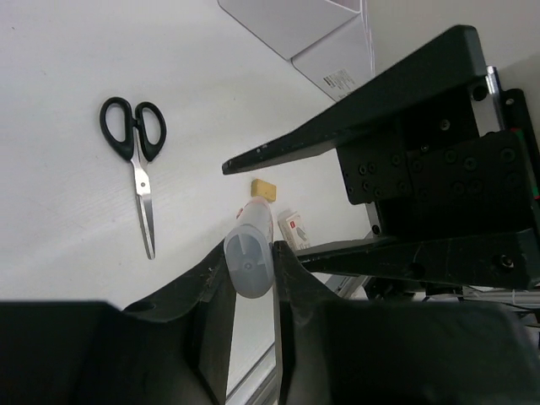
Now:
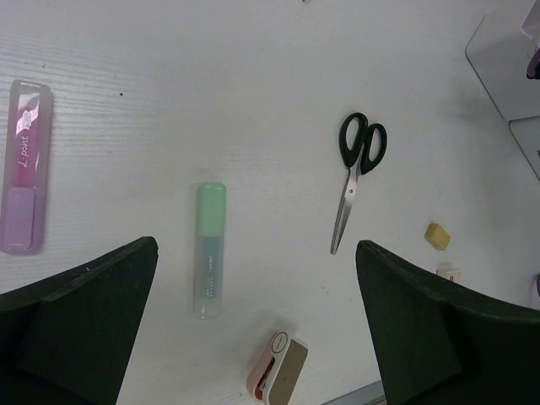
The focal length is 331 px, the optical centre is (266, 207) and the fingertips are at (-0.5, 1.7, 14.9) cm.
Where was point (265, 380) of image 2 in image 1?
out of view
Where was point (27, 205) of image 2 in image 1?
out of view
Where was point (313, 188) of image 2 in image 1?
[92, 199]
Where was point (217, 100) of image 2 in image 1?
out of view
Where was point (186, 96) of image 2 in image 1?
out of view
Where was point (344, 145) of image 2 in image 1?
[111, 139]
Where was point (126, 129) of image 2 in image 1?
out of view
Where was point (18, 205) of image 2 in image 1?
out of view
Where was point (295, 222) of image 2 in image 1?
[85, 246]
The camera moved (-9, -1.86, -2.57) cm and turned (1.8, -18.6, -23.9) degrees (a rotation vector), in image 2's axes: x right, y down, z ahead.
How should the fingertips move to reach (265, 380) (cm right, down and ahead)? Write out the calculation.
In image 1: out of view, so can't triangulate
Depth by eye ≈ 29.7 cm
Right of the camera ≈ -0.1 cm
Down from the camera ≈ 15.7 cm
From the fingertips = (right, down, depth) − fingertips = (-0.1, 15.7, 29.7) − (-0.5, 1.7, 14.9) = (0.4, 14.0, 14.8) cm
If I closed now, would that point be between the fingertips? no
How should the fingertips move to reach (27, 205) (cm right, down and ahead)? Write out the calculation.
In image 1: out of view, so can't triangulate
Depth by eye ≈ 21.9 cm
Right of the camera ≈ -16.1 cm
Down from the camera ≈ -0.1 cm
From the fingertips = (right, down, depth) − fingertips = (-16.1, -0.1, 21.9) − (-0.5, 1.7, 14.9) = (-15.6, -1.8, 7.0) cm
If I closed now, would that point be between the fingertips? no
